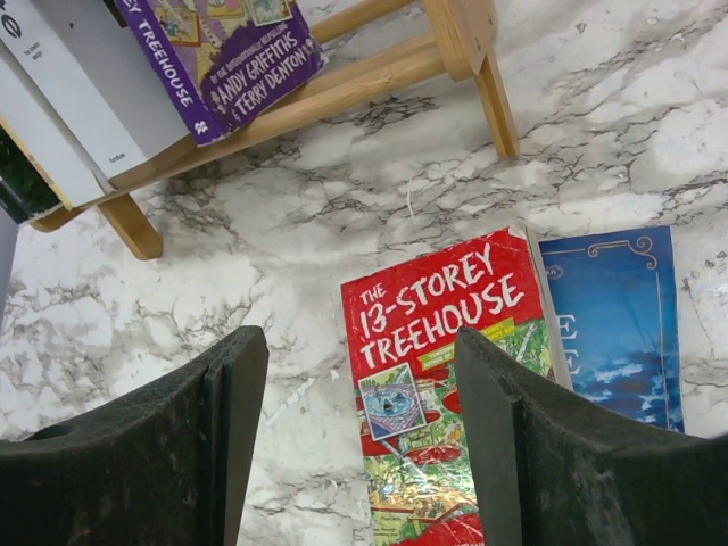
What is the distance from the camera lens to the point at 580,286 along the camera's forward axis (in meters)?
0.265

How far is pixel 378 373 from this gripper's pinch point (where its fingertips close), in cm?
16.2

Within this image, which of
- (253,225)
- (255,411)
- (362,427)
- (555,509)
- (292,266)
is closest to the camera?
(555,509)

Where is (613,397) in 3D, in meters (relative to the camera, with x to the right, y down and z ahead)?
(0.129, 0.064, 0.250)

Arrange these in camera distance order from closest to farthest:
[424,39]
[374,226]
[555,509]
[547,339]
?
[555,509] < [547,339] < [424,39] < [374,226]

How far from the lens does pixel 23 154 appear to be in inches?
13.23

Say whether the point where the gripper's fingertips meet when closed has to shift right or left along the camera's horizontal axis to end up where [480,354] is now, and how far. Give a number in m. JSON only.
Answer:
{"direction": "right", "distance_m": 0.029}

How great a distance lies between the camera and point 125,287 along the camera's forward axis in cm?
50.0

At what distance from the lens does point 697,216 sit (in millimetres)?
268

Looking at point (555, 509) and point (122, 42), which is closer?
point (555, 509)

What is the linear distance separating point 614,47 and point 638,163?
3.09 inches

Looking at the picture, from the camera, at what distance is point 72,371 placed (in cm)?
52.2

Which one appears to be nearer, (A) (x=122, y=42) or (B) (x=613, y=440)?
(B) (x=613, y=440)

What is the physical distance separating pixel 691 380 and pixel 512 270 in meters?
0.113

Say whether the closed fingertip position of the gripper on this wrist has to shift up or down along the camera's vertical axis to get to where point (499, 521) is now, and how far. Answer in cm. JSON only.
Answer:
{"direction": "down", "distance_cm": 2.8}

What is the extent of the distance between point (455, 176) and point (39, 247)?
512 mm

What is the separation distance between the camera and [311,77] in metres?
0.354

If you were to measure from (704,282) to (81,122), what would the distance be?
35.8 cm

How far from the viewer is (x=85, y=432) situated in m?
0.073

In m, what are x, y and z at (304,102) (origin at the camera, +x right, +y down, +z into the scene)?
(-0.036, -0.103, 0.299)

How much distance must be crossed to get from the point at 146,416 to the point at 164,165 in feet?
0.800

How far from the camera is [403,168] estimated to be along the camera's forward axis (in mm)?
365

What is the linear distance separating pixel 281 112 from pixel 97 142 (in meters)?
0.108

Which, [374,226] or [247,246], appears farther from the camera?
[247,246]

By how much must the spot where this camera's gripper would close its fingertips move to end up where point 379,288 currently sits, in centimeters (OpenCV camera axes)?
(1.1, -1.0, 16.3)

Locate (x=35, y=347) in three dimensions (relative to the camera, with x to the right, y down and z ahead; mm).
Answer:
(-370, 84, 561)

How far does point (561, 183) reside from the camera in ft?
1.008
